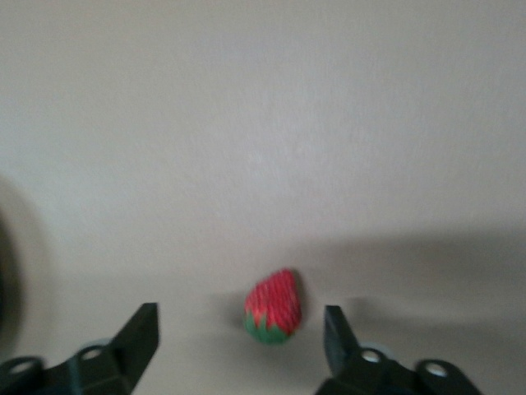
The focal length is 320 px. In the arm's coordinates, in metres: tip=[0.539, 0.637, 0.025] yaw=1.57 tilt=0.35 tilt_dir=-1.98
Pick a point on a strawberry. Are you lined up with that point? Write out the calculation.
Strawberry: pixel (273, 308)
Where the gripper would land: (253, 306)
Offset right in the image ≈ 0.011 m
Offset up in the image ≈ -0.001 m
Image right, in the arm's axes = (cos(yaw), sin(yaw)) = (cos(1.57), sin(1.57)) = (0.001, 1.000)
Image up, in the arm's axes = (-sin(yaw), cos(yaw)) = (-1.000, 0.001)
Move = offset right · image right + offset up · image up = 0.011 · (0.001, 1.000) + (-0.001) · (-1.000, 0.001) = (0.001, 0.011) m
New position = tip + move = (0.539, 0.637) + (0.001, 0.011) = (0.540, 0.648) m
Length of the move = √(0.001² + 0.011²) = 0.011 m
Lined up (within 0.02 m)? 0.011 < 0.02, so yes
